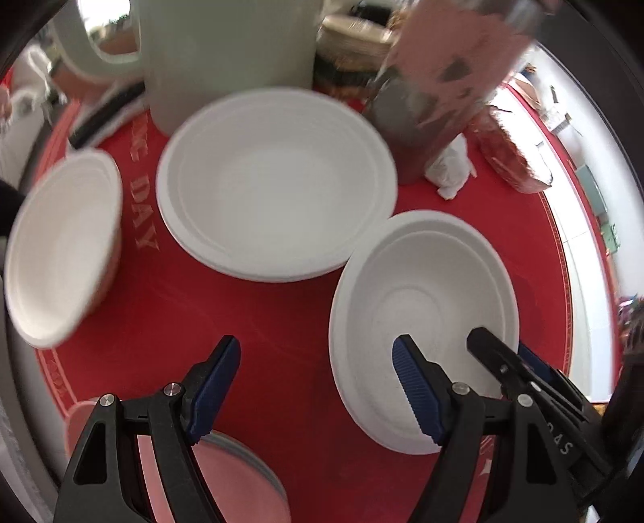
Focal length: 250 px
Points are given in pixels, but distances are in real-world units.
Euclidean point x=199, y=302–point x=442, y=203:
8 inches
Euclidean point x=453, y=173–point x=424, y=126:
3 inches
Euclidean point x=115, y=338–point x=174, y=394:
4 inches
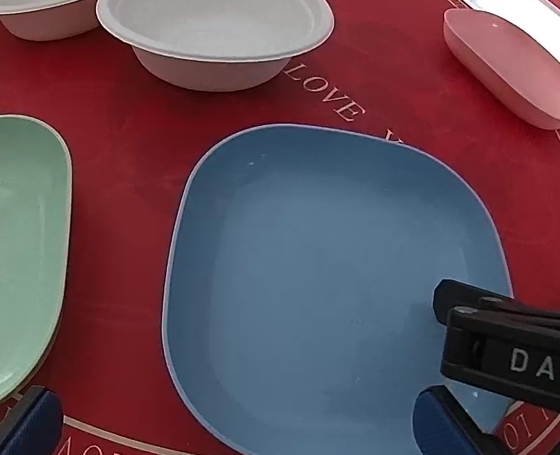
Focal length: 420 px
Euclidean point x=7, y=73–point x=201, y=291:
9 inches
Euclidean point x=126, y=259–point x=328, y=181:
4 inches
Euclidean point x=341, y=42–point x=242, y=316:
10 inches
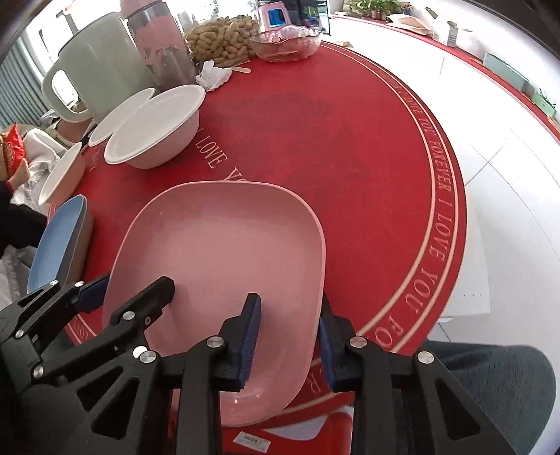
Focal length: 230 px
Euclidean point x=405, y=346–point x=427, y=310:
1 inch
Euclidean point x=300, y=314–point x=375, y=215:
3 inches
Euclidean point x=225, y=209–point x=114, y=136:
8 inches
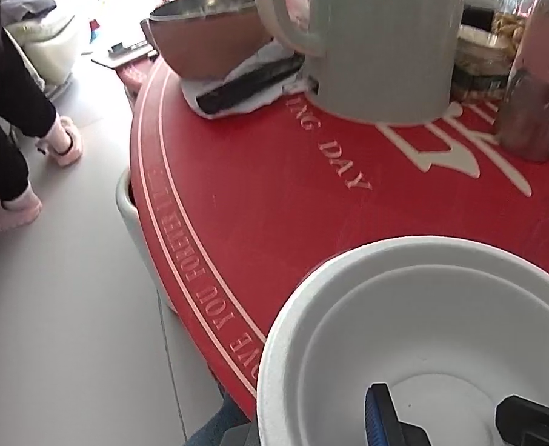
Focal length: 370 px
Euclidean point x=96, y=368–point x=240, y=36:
25 inches
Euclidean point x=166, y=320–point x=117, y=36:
87 inches
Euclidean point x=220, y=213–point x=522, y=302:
8 inches
